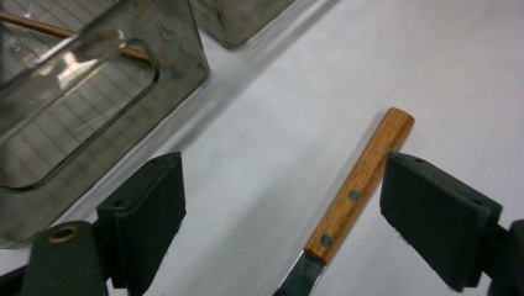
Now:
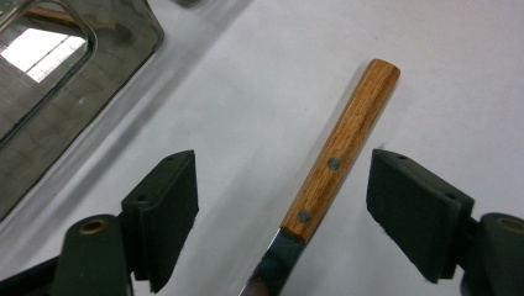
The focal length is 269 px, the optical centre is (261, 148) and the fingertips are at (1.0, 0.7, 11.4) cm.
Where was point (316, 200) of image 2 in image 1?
[338, 227]
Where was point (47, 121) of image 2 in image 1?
[106, 140]
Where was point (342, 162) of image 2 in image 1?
[362, 195]
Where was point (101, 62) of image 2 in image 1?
[157, 92]
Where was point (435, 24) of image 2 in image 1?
[445, 81]
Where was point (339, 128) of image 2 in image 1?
[359, 165]
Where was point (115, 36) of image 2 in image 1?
[172, 71]
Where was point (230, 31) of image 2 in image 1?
[266, 73]
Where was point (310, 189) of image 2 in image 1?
[333, 216]
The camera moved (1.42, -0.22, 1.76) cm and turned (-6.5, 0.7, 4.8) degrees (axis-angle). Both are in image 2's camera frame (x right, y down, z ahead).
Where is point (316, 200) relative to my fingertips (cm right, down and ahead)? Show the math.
Match in image 1: (338, 227)
Lens distortion: small
Corrected for the turn = (338, 227) rotated by (6.5, -0.7, -4.8) degrees = (337, 188)
Disparity in x = 337 - 316 = 21 px
Pixels from centre = 337 - 261 = 76 px
Depth = (focal length * move right - pixels from centre * move ahead) / disparity = (269 * 1.42 - 76 * 1.76) / 21 = (381.98 - 133.76) / 21 = 248.22 / 21 = 11.8 cm
Right of the camera = (x - centre x) * depth / focal length = (316 - 261) * 11.8 / 269 = 2.4 cm
Down from the camera = (y - centre y) * depth / focal length = (200 - 148) * 11.8 / 269 = 2.3 cm
From the fingertips = (right, down, depth) - fingertips = (2.4, 2.3, 11.8) - (1.0, 0.7, 11.4) = (1.4, 1.6, 0.4) cm
If I closed now, would that point be between the fingertips? maybe
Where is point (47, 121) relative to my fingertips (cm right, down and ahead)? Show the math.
Match in image 1: (106, 140)
Lens distortion: small
Corrected for the turn = (106, 140) rotated by (6.5, -0.7, -4.8) degrees = (99, 122)
Disparity in x = 99 - 47 = 52 px
Pixels from centre = 99 - 261 = -162 px
Depth = (focal length * move right - pixels from centre * move ahead) / disparity = (269 * 1.42 - (-162) * 1.76) / 52 = (381.98 - (-285.12)) / 52 = 667.1 / 52 = 12.8 cm
Right of the camera = (x - centre x) * depth / focal length = (47 - 261) * 12.8 / 269 = -10.2 cm
Down from the camera = (y - centre y) * depth / focal length = (121 - 148) * 12.8 / 269 = -1.3 cm
From the fingertips = (right, down, depth) - fingertips = (-10.2, -1.3, 12.8) - (1.0, 0.7, 11.4) = (-11.2, -2.0, 1.4) cm
If I closed now, would that point be between the fingertips? no
